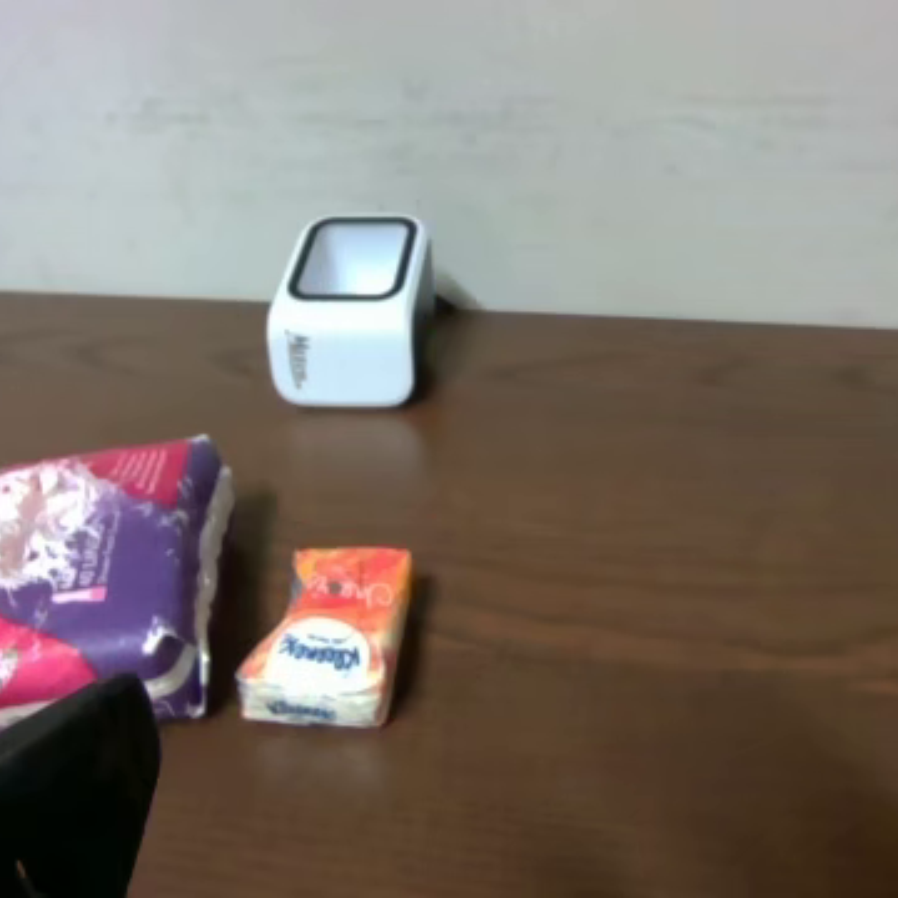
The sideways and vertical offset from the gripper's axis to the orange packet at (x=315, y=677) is 8.1cm to the left and 11.7cm down.
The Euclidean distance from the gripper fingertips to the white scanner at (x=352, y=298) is 40.8cm.
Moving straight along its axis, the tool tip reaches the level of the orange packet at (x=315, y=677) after 14.8cm.
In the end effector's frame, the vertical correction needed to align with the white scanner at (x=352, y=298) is 4.5cm down.
